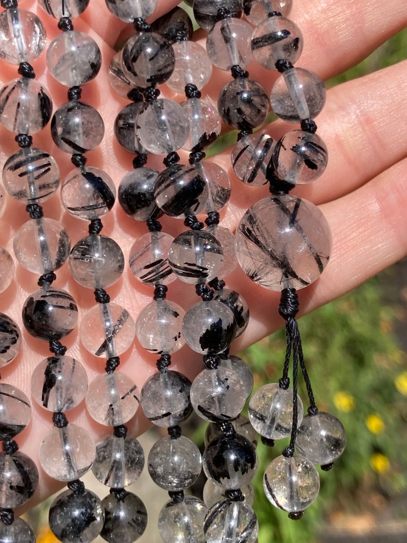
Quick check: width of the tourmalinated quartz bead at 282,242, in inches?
0.6 in
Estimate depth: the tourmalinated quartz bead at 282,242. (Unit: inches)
4.3 in
